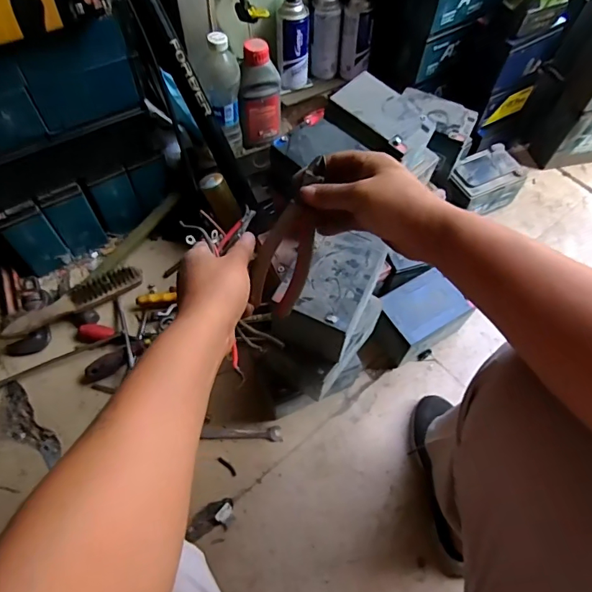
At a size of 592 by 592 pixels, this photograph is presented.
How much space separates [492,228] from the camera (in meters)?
0.315

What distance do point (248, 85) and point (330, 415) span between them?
1.902ft

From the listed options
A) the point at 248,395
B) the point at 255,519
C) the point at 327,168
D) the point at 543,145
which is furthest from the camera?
the point at 543,145

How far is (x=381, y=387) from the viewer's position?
30.97 inches

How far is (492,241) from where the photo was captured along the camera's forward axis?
31.2 centimetres

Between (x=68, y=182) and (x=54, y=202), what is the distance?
0.042 m

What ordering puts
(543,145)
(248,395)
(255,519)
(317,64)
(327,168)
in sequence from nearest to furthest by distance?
(327,168), (255,519), (248,395), (317,64), (543,145)

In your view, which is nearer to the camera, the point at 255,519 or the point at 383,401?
the point at 255,519

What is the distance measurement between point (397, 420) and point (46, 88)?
0.741 meters

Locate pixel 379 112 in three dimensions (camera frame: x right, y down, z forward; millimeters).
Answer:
(128, -282, 698)

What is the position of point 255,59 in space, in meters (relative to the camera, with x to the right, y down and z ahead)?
(-0.067, -0.391, 0.751)

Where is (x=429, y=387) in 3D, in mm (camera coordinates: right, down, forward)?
(228, 157, 779)

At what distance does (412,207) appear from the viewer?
1.129ft

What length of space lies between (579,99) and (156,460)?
3.398 feet

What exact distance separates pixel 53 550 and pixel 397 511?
594mm

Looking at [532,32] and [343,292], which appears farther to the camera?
[532,32]

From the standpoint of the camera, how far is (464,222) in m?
0.326

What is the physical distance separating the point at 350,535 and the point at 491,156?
2.545ft

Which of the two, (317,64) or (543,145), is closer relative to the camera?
(317,64)

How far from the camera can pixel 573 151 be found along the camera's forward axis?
1021mm

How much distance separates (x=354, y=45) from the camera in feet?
2.857

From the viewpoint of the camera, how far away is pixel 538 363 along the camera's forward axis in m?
0.297

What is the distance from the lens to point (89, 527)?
211 millimetres
